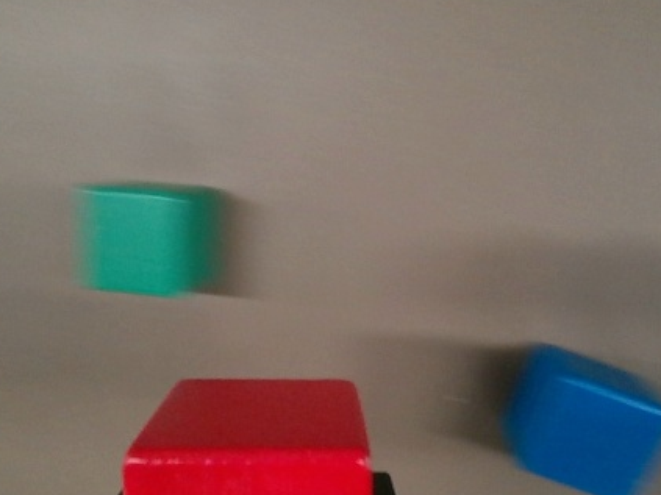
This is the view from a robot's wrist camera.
Q: between point (441,206) and point (610,475) which is further from camera
A: point (441,206)
Q: How far does the camera sit from point (466,42)?
A: 294 mm
Q: i need the depth for point (621,169)
A: 291 mm
Q: Give the depth of point (619,7) relative to the camera.
A: 283 mm
Q: Tell me the distance from the viewpoint to point (494,127).
A: 296 mm
Q: Distance of point (207,133) from the lens?
A: 316 mm
Q: In three-dimensional space, how far apart are point (441,206) and point (494,127)?
A: 45 mm
